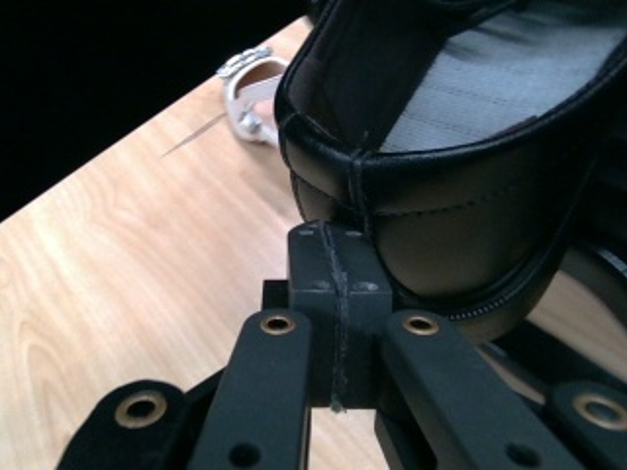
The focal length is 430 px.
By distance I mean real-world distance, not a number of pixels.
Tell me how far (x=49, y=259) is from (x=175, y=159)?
5.88 inches

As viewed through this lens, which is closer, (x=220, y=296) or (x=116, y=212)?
(x=220, y=296)

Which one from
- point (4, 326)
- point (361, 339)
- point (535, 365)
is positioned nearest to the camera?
point (361, 339)

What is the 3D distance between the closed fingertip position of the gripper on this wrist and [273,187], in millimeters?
263

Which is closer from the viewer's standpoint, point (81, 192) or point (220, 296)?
point (220, 296)

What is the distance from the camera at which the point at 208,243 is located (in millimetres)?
345

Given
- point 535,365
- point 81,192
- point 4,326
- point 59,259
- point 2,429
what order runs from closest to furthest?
point 535,365, point 2,429, point 4,326, point 59,259, point 81,192

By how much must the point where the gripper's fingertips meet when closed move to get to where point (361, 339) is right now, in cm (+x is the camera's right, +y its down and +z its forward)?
(0.7, 1.2, -3.0)

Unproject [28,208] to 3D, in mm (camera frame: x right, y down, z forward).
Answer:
(-299, -28, 426)

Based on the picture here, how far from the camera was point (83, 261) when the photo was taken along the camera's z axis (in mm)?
363

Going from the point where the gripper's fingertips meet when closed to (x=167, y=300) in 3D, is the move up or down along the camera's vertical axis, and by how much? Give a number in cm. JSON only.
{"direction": "down", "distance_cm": 4.2}

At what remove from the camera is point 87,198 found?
413mm

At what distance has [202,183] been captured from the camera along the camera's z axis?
1.281 ft

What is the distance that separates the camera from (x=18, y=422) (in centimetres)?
28.5

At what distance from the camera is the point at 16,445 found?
10.82 inches

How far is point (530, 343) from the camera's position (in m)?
0.239

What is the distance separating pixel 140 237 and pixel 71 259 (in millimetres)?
68

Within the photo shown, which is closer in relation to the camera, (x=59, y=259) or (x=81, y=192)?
(x=59, y=259)

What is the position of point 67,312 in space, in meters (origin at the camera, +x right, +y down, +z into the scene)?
(-0.201, 0.063, 0.334)

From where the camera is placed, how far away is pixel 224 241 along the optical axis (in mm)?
343

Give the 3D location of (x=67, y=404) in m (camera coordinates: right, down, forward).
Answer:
(-0.172, 0.119, 0.285)

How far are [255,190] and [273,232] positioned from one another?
0.170 feet

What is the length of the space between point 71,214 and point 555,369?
0.416 metres

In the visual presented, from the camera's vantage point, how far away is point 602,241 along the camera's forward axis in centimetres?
26.2

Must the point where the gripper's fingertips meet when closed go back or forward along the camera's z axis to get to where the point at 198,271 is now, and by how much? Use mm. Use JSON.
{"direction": "forward", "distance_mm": 218}

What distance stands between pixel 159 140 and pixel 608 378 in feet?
1.386

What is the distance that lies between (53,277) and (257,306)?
0.199m
